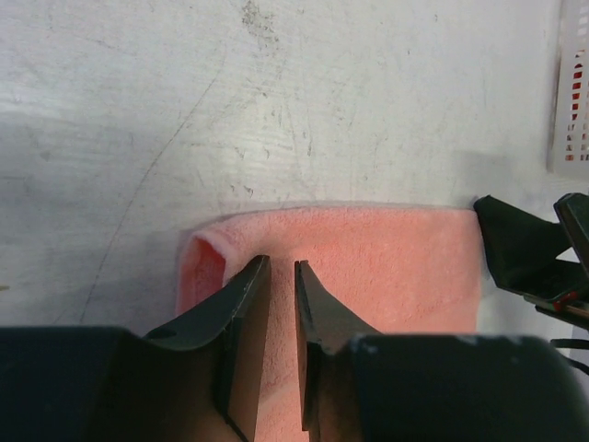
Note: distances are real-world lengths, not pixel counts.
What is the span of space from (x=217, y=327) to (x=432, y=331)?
0.222 metres

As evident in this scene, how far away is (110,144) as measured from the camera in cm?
11.4

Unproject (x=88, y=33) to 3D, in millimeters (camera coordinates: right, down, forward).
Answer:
(-61, -57, 107)

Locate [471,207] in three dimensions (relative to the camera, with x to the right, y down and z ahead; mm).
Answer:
(143, -14, 288)

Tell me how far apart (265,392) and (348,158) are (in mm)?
120

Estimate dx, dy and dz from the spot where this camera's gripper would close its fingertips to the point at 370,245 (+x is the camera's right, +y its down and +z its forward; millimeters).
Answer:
(49, -6, 54)

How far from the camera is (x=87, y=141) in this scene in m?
0.109

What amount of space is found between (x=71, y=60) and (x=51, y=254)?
57 mm

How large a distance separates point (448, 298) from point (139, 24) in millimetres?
260

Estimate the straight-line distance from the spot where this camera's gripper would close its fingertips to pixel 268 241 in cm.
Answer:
1.3

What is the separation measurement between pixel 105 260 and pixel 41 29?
0.224 ft

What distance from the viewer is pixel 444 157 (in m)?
0.251

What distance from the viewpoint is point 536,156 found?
1.234ft

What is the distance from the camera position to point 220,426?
7.0 cm

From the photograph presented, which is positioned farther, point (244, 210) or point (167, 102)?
point (244, 210)

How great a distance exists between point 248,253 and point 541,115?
380 millimetres

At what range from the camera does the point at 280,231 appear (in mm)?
158

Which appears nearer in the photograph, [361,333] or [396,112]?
[361,333]

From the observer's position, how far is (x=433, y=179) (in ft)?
0.802

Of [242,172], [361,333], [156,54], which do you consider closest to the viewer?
[361,333]

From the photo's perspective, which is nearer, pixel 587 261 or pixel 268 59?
pixel 268 59

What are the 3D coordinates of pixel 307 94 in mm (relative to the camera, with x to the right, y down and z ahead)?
(7, -59, 164)

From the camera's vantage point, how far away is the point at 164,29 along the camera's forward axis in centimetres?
12.1

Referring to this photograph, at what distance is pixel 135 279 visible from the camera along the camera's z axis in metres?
0.123

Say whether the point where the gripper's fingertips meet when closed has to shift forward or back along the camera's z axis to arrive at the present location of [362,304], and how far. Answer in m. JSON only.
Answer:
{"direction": "forward", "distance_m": 0.055}

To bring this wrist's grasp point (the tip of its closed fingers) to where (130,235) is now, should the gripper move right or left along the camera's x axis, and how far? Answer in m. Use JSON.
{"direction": "left", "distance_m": 0.049}

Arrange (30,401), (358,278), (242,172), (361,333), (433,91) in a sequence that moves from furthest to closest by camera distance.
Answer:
(433,91), (358,278), (242,172), (361,333), (30,401)
